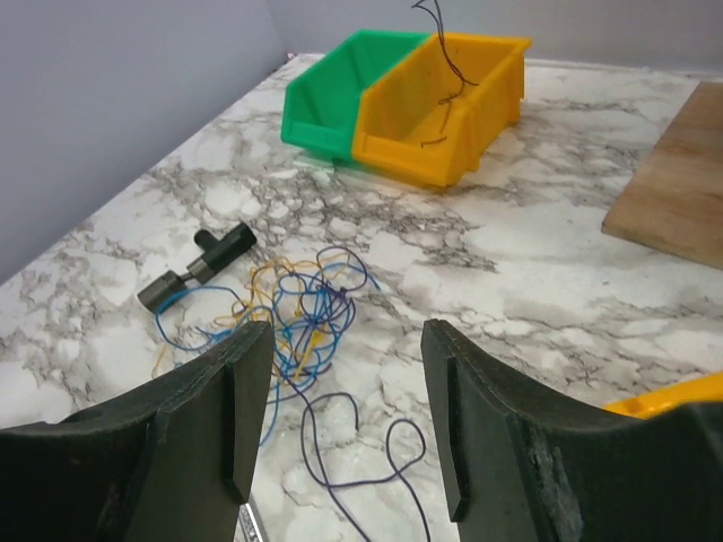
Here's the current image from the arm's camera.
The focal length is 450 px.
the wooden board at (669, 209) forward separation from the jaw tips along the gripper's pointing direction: 17.9 centimetres
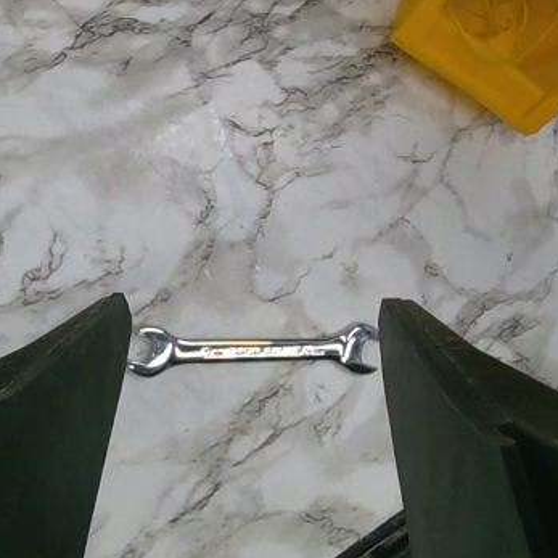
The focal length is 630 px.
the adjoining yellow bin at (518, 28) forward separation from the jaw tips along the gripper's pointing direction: 31.2 centimetres
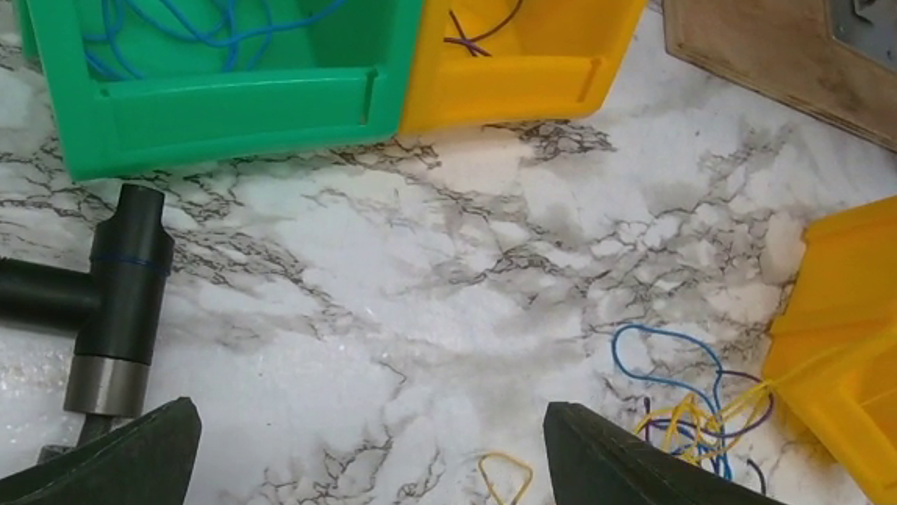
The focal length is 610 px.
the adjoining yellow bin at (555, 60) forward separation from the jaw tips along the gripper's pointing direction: 18.6 centimetres
